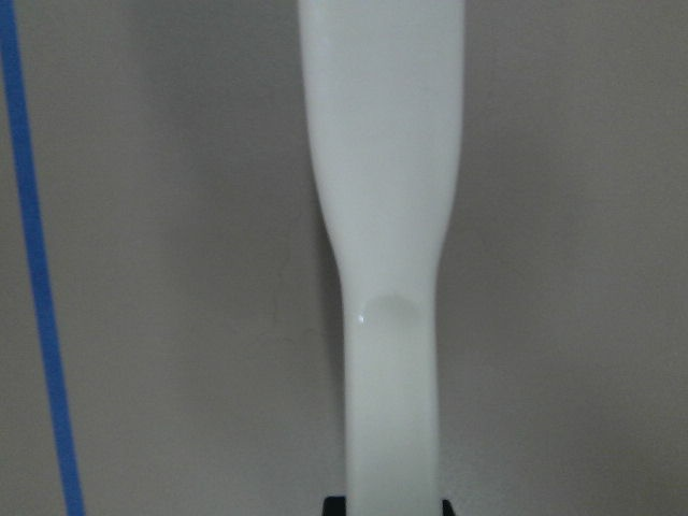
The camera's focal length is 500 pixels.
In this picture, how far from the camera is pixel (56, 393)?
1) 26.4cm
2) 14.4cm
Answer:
1
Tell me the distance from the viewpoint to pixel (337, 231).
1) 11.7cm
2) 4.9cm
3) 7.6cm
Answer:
1
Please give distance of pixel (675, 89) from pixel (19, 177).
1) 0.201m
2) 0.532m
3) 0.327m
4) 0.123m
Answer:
3
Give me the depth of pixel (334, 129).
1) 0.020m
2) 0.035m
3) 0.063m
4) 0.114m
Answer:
4
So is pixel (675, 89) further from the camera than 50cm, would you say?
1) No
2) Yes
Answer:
1
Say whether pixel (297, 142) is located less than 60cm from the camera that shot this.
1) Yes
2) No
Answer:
1
